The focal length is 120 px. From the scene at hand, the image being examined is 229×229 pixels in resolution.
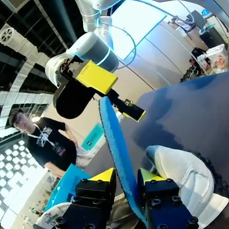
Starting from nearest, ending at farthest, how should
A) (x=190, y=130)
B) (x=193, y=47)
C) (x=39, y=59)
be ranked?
(x=190, y=130) < (x=193, y=47) < (x=39, y=59)

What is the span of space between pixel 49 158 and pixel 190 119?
1.15 m

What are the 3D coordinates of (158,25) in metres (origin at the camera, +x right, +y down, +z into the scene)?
(0.861, -1.952, 1.866)

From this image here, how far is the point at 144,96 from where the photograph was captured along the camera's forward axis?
2.661 ft

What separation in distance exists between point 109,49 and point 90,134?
1464mm

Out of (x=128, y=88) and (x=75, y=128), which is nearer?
(x=128, y=88)

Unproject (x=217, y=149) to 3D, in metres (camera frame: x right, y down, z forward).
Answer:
(0.164, 0.054, 0.129)

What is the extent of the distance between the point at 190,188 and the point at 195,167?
20 millimetres

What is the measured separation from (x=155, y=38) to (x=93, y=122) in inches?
84.62

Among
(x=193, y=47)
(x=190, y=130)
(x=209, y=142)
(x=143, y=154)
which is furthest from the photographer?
(x=193, y=47)

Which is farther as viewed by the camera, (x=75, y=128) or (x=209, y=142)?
(x=75, y=128)

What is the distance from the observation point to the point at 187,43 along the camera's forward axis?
194.3 cm

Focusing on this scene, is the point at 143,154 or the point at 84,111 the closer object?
the point at 143,154

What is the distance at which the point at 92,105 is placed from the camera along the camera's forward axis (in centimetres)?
218.8

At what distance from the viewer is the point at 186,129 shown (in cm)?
23.4

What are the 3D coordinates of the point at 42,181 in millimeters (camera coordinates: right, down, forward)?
(-4367, 3730, 5071)

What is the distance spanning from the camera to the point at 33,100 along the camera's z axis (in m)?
5.20

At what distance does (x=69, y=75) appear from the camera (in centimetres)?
15.9

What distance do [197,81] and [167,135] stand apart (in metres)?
0.23

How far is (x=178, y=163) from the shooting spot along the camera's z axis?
0.264ft

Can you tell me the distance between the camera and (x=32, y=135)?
95.2 centimetres

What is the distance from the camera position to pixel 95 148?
161.1 cm

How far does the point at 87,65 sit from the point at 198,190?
0.539 ft
